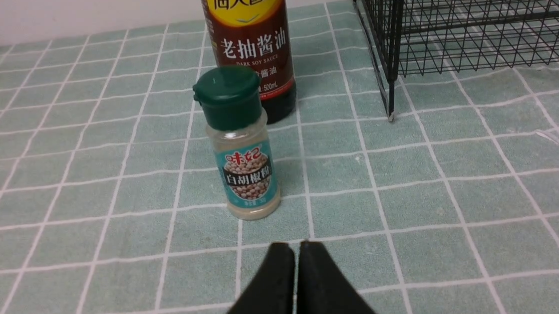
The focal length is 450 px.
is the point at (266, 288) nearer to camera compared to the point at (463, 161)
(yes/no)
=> yes
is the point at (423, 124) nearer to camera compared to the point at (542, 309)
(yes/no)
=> no
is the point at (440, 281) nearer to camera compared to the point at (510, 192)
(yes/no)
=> yes
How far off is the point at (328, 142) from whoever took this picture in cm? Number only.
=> 35.7
